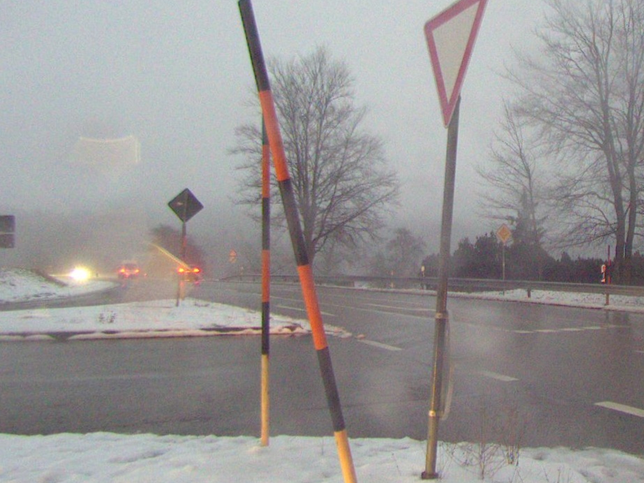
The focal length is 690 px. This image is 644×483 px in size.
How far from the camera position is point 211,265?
65.8 metres

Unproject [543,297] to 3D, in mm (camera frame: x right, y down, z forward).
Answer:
(7826, 1923, 23426)

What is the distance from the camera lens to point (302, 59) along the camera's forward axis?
2556mm

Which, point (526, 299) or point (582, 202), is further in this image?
point (582, 202)

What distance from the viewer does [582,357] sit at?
9.55m

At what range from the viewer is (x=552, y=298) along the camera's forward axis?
2287 centimetres

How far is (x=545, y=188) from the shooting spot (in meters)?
31.0

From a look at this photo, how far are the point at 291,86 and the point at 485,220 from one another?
2532 centimetres

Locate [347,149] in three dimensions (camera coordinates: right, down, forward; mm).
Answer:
(1831, -6108, 47811)

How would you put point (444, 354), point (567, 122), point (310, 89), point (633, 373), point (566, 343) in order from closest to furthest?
point (310, 89)
point (633, 373)
point (444, 354)
point (566, 343)
point (567, 122)

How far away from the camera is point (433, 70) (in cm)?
413

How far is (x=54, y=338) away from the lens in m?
12.0

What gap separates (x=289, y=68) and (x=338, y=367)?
6.79 meters

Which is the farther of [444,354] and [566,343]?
[566,343]

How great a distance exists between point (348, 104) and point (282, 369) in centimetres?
3949

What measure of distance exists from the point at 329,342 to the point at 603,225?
23495mm

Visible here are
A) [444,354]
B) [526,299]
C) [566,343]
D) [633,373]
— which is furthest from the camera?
[526,299]

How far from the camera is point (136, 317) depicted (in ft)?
42.8

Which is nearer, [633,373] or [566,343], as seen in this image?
[633,373]

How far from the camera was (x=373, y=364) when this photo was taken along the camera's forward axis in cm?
898

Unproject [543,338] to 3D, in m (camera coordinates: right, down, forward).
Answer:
(3.96, 1.68, 11.84)

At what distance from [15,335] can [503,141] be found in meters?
24.9

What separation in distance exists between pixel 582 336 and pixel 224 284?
182 ft
